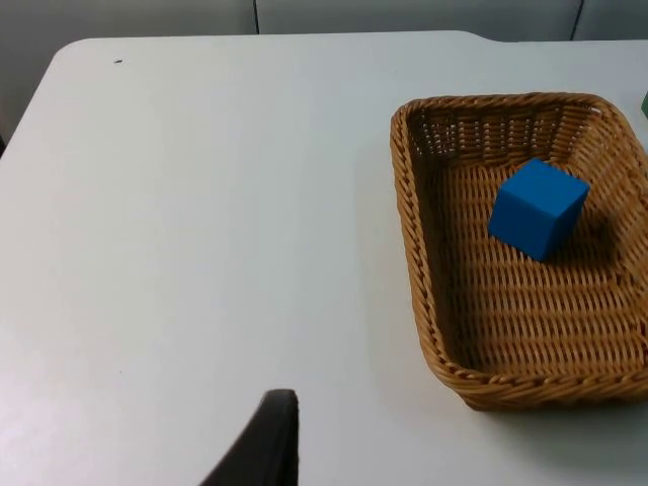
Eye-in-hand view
camera depth of point (349, 349) ... 0.47 m.
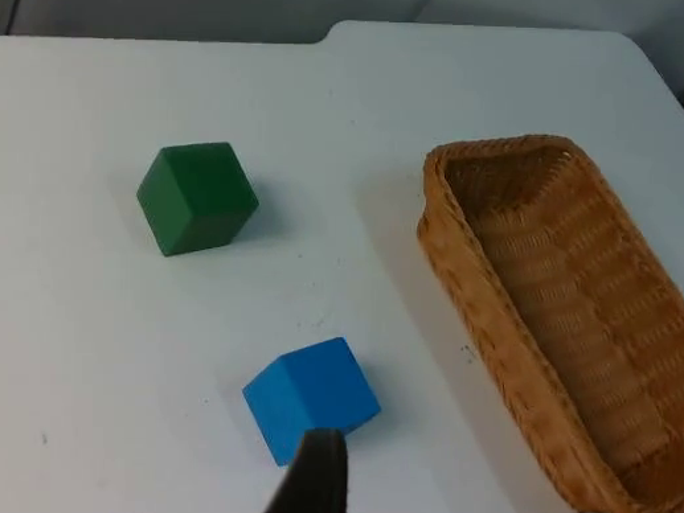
camera depth of point (367, 323) ... 0.57 m.
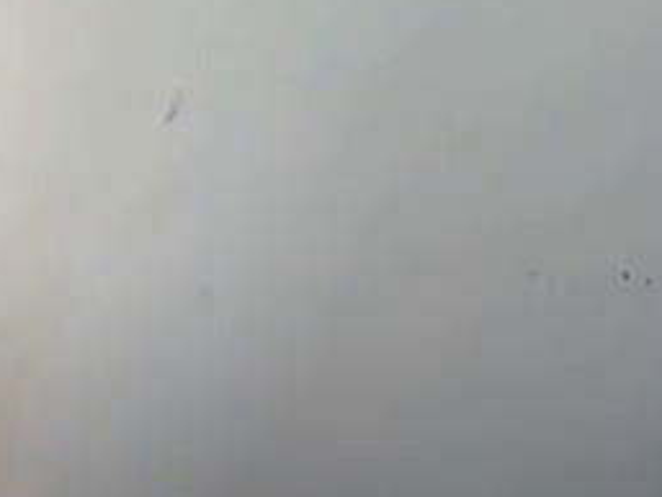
camera depth of point (454, 57) ... 0.28 m.
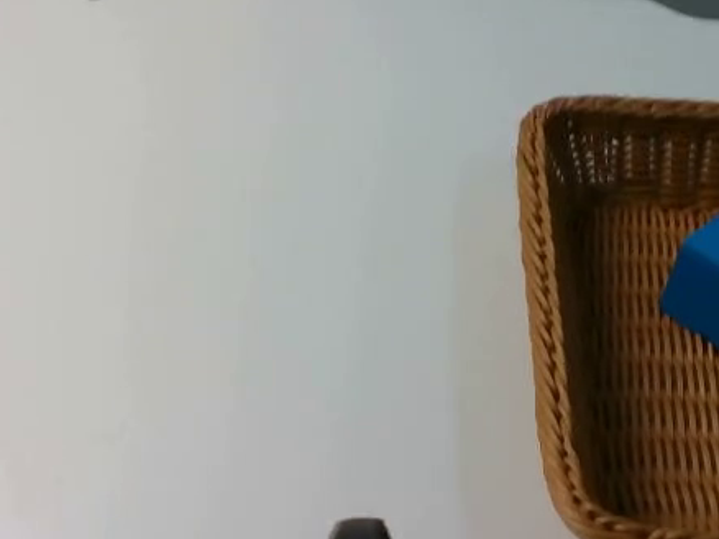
camera depth of point (688, 212) ... 0.60 m.
